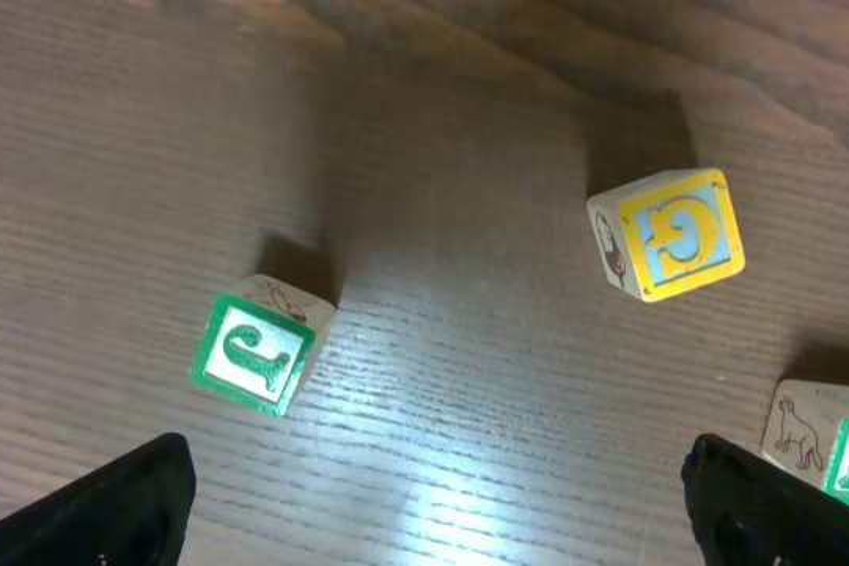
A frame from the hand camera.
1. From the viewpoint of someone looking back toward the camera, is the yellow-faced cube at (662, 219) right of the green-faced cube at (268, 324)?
no
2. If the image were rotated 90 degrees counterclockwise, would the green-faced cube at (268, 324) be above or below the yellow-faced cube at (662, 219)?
below
